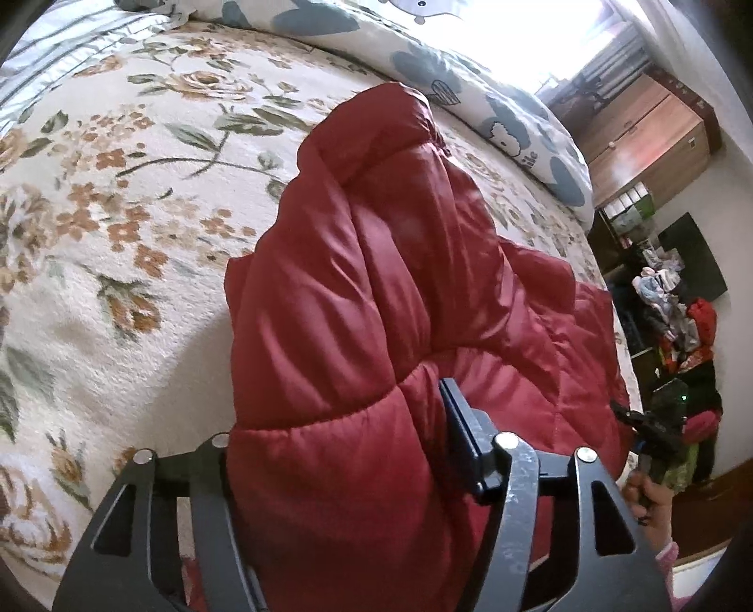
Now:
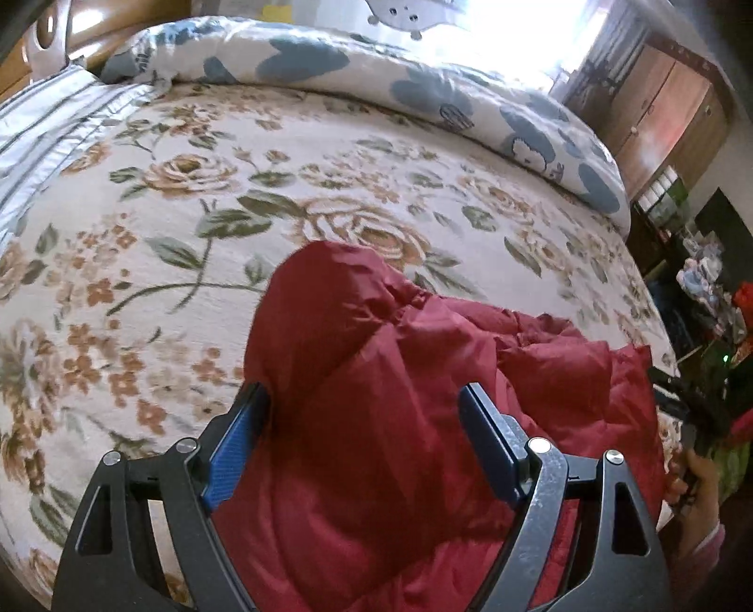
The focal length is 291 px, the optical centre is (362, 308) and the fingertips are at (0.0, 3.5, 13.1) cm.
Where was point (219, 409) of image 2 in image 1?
[224, 258]
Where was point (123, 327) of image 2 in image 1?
[132, 186]
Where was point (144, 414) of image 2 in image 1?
[142, 258]
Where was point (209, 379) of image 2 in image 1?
[217, 232]
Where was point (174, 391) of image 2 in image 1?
[180, 239]
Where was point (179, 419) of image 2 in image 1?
[181, 263]
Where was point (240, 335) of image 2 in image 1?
[250, 204]
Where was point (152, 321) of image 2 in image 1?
[164, 183]
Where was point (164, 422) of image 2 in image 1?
[164, 266]
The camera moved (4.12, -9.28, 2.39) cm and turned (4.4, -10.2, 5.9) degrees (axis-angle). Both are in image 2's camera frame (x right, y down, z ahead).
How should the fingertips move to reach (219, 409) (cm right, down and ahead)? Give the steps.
Match in image 1: (224, 258)
Lens distortion: too large to triangulate
Estimated depth ≈ 20.0 cm
Right of the camera ≈ -11.3 cm
Down from the camera ≈ 8.0 cm
From the fingertips = (right, down, depth) - fingertips = (-11.3, 8.0, 20.0) - (0.0, 3.5, 13.1) = (-11.3, 4.5, 6.9) cm
Between the fingers? no
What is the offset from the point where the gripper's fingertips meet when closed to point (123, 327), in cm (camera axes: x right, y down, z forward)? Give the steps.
Match in image 1: (132, 186)
Lens distortion: too large to triangulate
Estimated depth ≈ 20.3 cm
Right of the camera ≈ -22.3 cm
Down from the camera ≈ 1.8 cm
From the fingertips = (right, down, depth) - fingertips = (-22.3, 1.8, 20.3) - (0.0, 3.5, 13.1) = (-22.3, -1.7, 7.2) cm
Between the fingers? no
